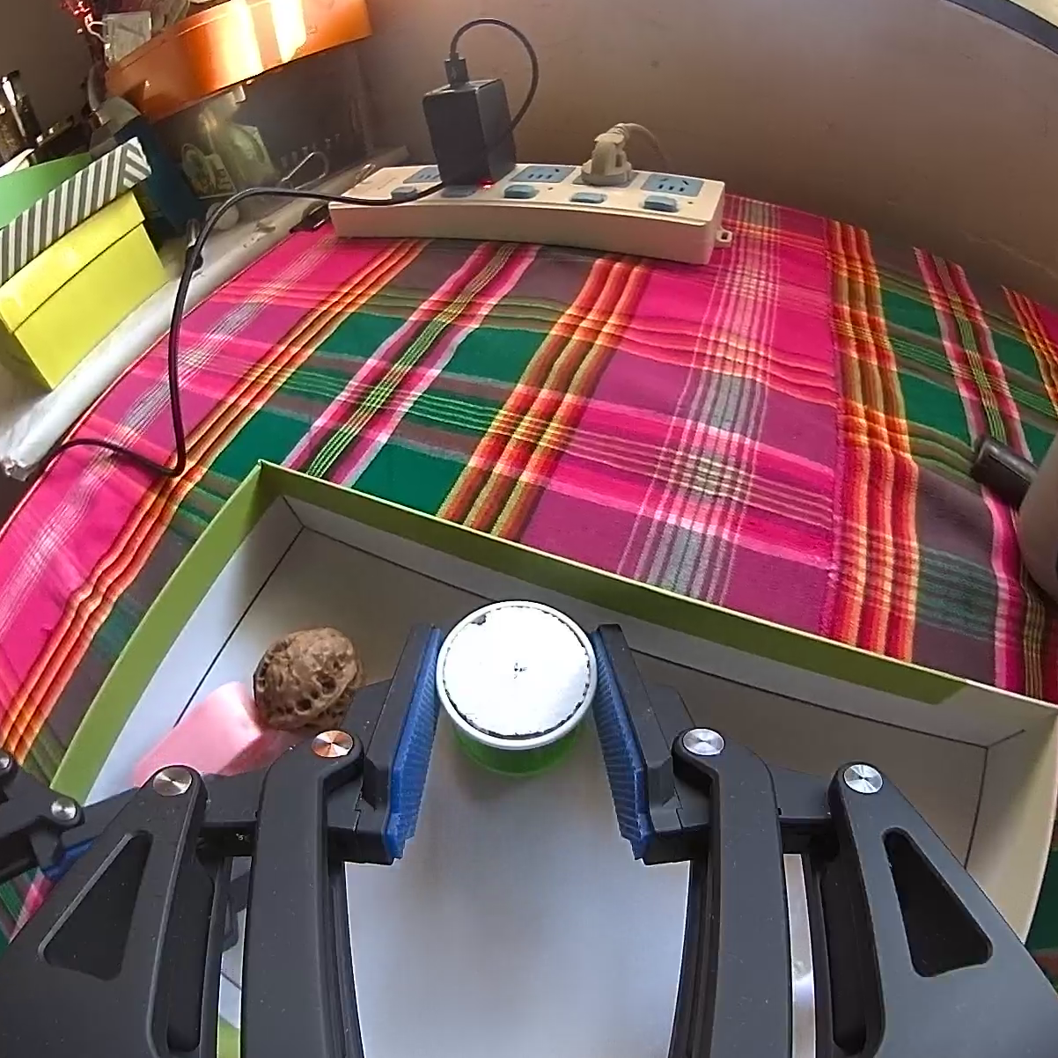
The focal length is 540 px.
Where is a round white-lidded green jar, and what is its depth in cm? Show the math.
Location: (516, 670)
Edge pixels: (440, 649), (582, 717)
Apparent size = sqrt((582 - 440)^2 + (717 - 649)^2) = 157 px
True size: about 3.3 cm
Distance = focal length * true size / apparent size = 540 * 3.3 / 157 = 11.4 cm
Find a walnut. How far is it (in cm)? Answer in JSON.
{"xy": [311, 670], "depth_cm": 12.2}
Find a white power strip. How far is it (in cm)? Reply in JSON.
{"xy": [657, 213], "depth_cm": 24.2}
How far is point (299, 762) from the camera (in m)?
0.07
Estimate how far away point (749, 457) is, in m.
0.17
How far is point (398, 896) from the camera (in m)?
0.11
